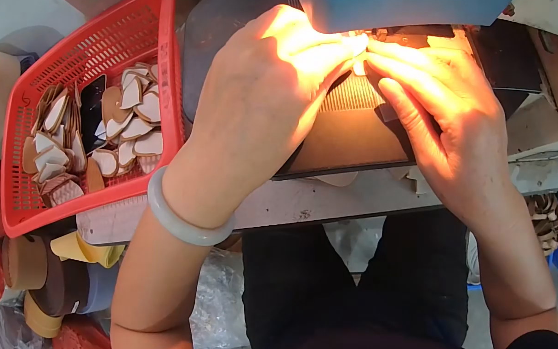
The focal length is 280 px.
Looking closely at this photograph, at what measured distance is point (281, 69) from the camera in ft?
0.437

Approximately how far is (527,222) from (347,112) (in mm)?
179

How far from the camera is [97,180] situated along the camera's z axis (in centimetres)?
40.8

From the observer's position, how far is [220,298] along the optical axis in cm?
74.6

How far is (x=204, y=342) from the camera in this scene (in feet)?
2.450

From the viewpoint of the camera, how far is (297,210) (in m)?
0.373

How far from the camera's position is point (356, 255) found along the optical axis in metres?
1.058

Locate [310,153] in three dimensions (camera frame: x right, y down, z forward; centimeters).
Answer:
(2.2, -1.5, 19.7)

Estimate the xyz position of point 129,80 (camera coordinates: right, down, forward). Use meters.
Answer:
(-0.252, -0.164, 0.412)

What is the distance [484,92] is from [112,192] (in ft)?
1.163

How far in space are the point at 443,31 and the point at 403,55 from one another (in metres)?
0.076

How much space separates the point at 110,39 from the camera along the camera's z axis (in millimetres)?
384

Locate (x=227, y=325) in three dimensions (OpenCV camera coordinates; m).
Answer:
(-0.162, 0.449, 0.756)

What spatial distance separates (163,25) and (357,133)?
27.9 cm

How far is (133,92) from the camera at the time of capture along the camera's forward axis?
0.382 m

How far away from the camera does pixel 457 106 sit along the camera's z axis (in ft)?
0.463
